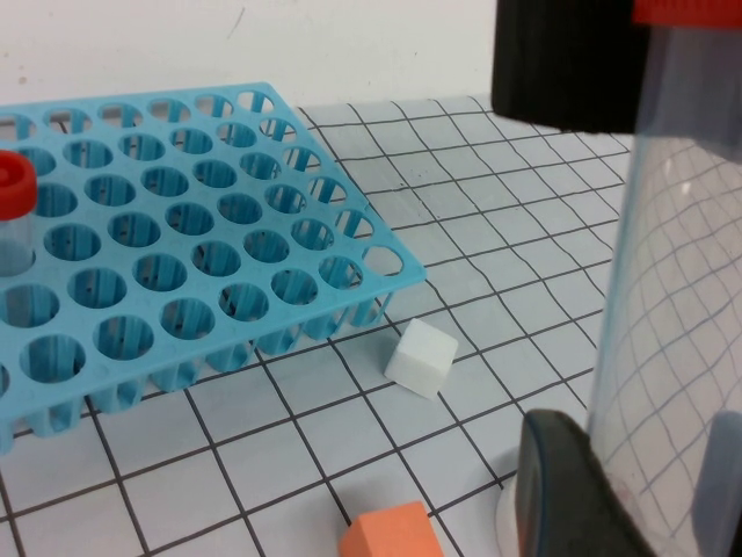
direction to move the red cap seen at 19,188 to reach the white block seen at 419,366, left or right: right
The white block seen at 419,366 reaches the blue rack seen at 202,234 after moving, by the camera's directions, 12.6 cm to the left, 7.8 cm up and 2.5 cm back.
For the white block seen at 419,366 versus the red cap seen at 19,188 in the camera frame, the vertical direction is down.
